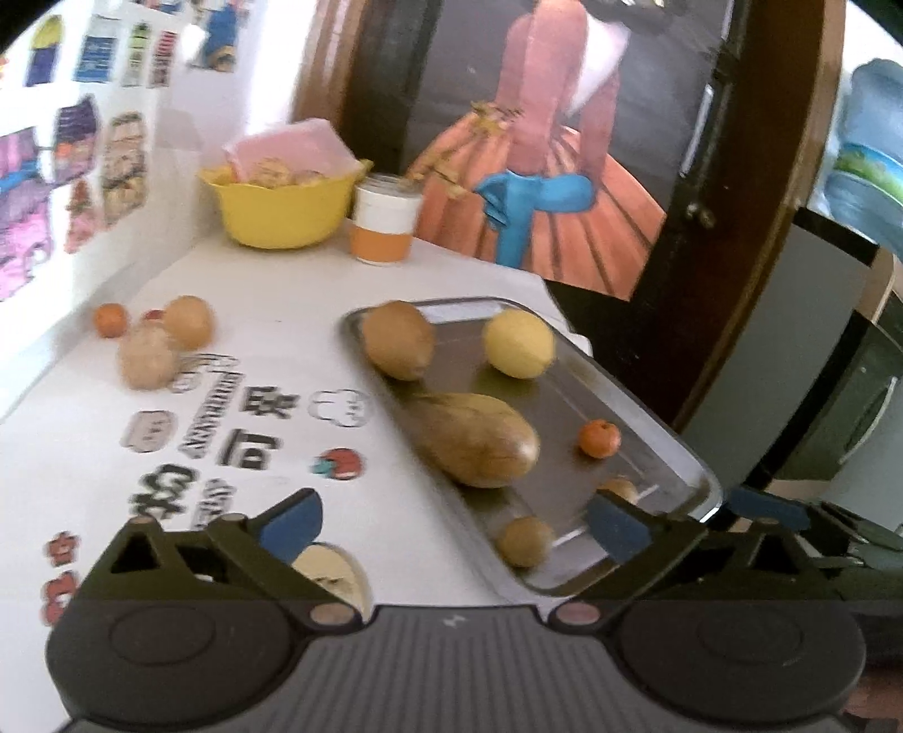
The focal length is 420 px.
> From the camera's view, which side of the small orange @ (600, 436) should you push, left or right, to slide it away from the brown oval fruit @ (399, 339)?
Left
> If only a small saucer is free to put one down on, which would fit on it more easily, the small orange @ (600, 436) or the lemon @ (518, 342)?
The small orange
